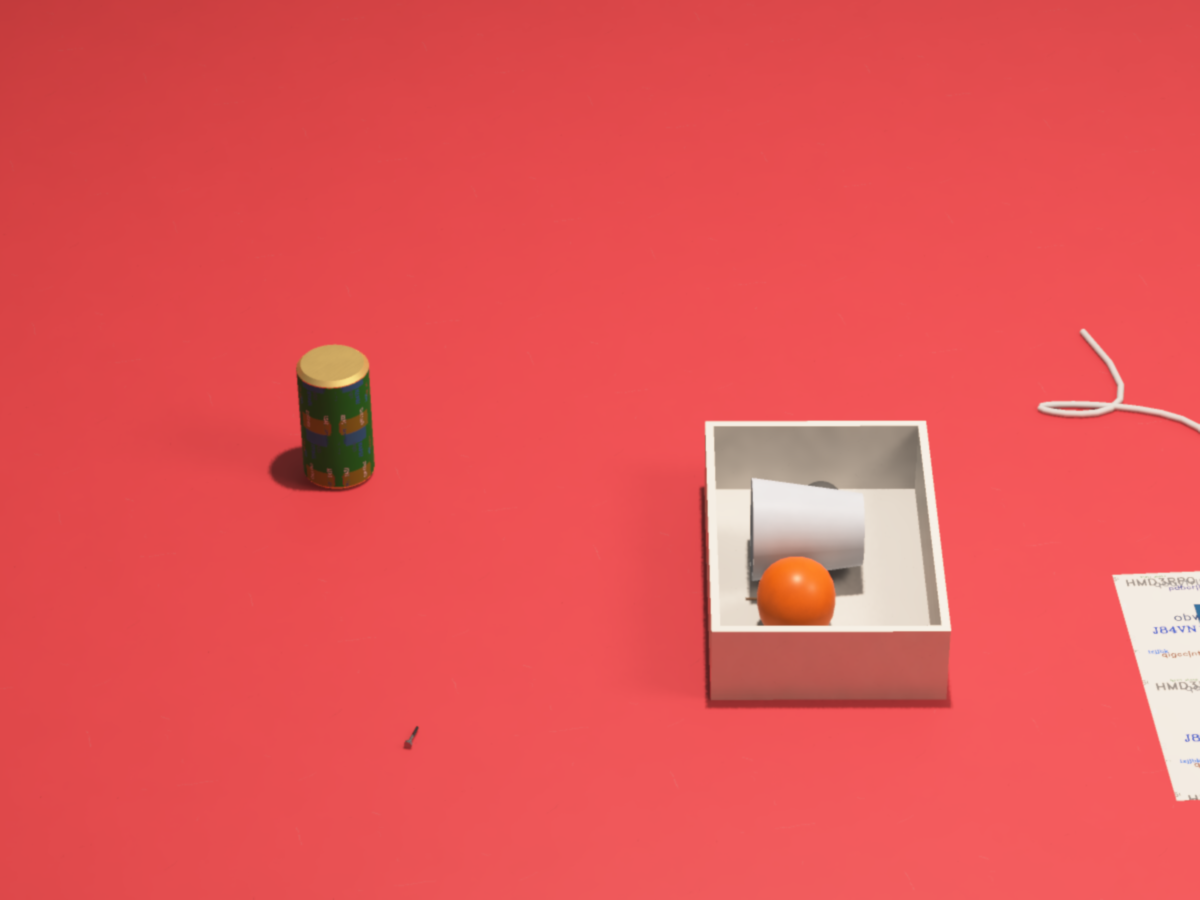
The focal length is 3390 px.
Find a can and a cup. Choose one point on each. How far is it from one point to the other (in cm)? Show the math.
Can: at (335, 416), depth ≈ 306.7 cm
Cup: at (805, 525), depth ≈ 294.9 cm
Offset in the image plane ≈ 43.0 cm
Depth offset = 306.7 - 294.9 = 11.8 cm
Total distance = sqrt(offset in the image plane^2 + depth offset^2) = sqrt(43.0^2 + 11.8^2) = 44.6 cm
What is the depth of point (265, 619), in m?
2.969
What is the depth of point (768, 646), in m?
2.842
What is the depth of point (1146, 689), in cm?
288.3
